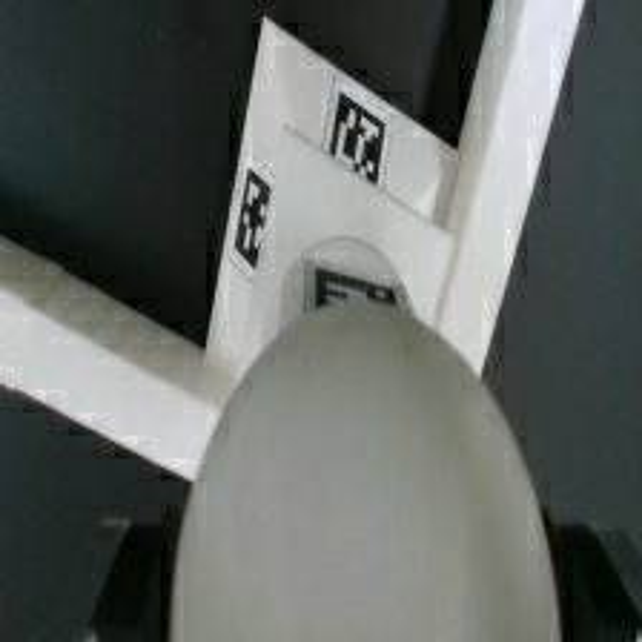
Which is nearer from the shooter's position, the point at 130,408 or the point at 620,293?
the point at 130,408

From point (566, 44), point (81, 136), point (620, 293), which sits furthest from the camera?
point (620, 293)

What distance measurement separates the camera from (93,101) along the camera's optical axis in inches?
7.36

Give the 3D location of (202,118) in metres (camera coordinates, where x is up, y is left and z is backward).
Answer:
(0.046, 0.052, -0.190)

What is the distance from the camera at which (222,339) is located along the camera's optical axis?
0.193 meters

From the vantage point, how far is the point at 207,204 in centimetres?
19.6

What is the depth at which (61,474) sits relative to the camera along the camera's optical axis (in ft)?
0.698

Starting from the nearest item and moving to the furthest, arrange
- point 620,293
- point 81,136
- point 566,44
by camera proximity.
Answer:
point 566,44 → point 81,136 → point 620,293

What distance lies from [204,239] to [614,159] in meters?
0.182

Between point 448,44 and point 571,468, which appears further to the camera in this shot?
point 571,468

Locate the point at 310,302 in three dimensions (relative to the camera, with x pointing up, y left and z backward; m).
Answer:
(0.002, 0.003, -0.105)

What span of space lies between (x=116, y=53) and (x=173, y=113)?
2.5cm

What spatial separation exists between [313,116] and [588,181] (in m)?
0.125

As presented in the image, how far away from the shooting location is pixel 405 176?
180 mm

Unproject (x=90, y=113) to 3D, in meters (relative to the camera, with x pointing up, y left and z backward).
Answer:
(0.047, 0.097, -0.188)

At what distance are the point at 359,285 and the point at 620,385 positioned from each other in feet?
0.564

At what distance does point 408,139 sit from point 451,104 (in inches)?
1.00

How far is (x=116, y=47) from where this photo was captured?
0.603ft

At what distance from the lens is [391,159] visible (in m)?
0.180

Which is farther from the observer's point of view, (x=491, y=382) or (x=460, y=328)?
(x=491, y=382)

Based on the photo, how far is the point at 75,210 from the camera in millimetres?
193

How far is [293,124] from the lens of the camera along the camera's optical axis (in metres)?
0.173

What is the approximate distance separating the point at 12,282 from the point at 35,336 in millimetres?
16
